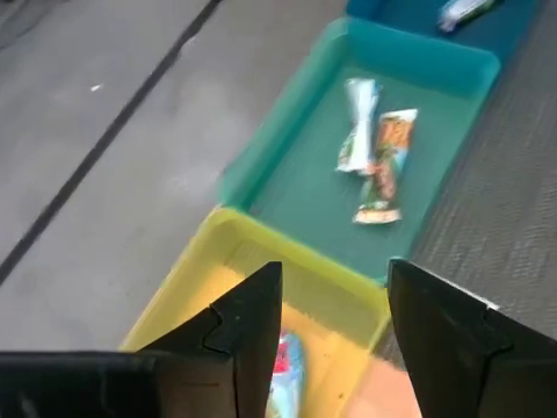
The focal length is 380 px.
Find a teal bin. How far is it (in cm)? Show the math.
Pixel: (283, 186)
Endpoints: (283, 92), (446, 173)
Apparent size = sqrt((446 - 283)**2 + (173 - 92)**2) = 182 px
Real size ~ 19.3 cm
Depth = focal length * real size / apparent size = 380 * 19.3 / 182 = 40.3 cm
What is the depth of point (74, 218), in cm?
150.9
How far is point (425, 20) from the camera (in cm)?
48.1
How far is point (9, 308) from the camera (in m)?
1.40
